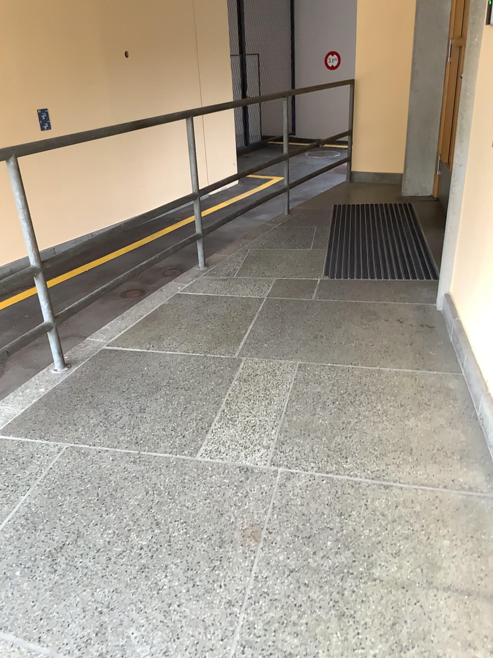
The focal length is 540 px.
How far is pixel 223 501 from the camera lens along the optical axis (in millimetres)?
1634

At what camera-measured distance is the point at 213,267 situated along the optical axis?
3482 millimetres

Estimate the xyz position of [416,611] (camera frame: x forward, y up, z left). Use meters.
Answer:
(1.28, -0.68, -0.40)

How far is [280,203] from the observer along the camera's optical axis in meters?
4.57

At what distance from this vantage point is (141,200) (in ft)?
9.22

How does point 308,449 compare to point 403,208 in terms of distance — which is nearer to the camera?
point 308,449

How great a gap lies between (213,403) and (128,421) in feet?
1.07

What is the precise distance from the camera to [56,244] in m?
2.31

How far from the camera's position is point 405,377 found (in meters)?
2.19

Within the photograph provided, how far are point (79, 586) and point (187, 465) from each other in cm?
51

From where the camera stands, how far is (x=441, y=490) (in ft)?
5.32

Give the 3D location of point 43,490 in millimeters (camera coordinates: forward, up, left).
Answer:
(1710, -530, 633)

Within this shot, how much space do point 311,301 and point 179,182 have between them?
1017 mm

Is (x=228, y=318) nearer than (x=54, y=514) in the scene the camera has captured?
No

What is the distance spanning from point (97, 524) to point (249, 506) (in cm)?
44

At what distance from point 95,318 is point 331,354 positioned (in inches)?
43.1

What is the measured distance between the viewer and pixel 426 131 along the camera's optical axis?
14.8 feet

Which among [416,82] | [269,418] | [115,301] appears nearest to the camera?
[269,418]

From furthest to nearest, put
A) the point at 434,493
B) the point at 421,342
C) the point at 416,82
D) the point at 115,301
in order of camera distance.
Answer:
the point at 416,82 → the point at 115,301 → the point at 421,342 → the point at 434,493

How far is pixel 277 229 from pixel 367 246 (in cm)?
76

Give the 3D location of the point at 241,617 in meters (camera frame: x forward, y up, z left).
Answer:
(1.30, -0.70, 0.01)

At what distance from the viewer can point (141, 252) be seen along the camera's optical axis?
9.33ft

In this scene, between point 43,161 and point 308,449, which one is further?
point 43,161
